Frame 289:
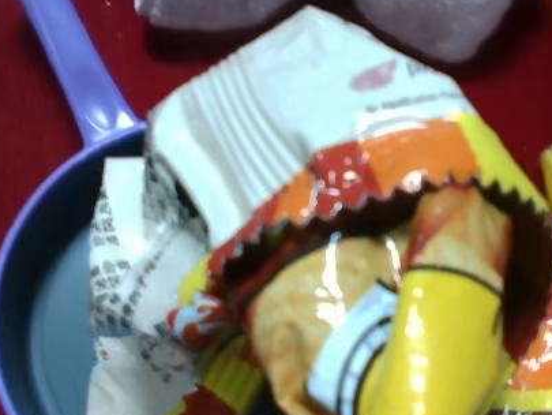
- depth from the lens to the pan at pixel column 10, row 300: 12 inches
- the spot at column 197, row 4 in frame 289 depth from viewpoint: 13 inches
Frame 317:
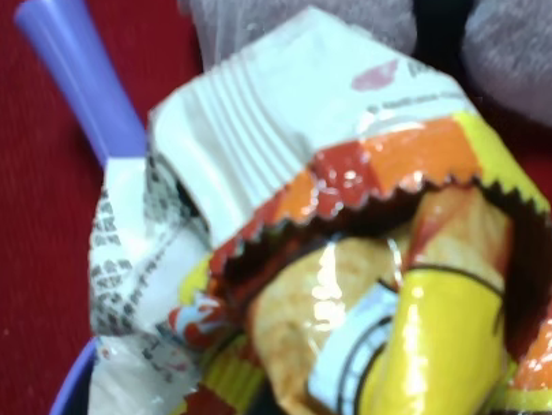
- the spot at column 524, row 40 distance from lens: 10 inches
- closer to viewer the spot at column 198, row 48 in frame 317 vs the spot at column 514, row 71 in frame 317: The spot at column 514, row 71 in frame 317
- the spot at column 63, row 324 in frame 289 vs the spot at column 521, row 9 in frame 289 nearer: The spot at column 63, row 324 in frame 289
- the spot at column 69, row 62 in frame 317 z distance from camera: 10 inches
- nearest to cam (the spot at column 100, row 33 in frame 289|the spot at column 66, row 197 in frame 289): The spot at column 66, row 197 in frame 289
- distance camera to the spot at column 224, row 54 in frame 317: 11 inches
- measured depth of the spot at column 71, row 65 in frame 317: 10 inches
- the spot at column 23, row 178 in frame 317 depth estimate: 12 inches
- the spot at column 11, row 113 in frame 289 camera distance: 14 inches
